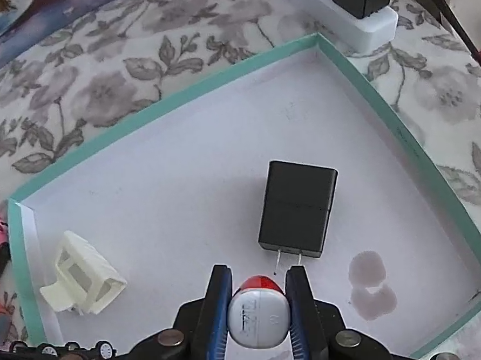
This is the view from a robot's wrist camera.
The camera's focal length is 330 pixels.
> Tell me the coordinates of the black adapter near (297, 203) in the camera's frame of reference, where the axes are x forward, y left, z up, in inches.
(7.5, -1.0, -0.4)
